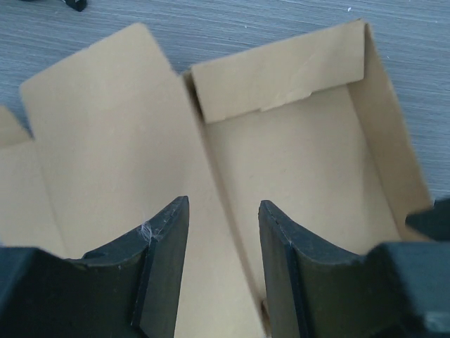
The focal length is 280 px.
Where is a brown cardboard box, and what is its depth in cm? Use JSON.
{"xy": [300, 129], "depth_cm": 31.9}
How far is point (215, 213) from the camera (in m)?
0.248
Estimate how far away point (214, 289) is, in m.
0.245
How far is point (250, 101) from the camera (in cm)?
27.7
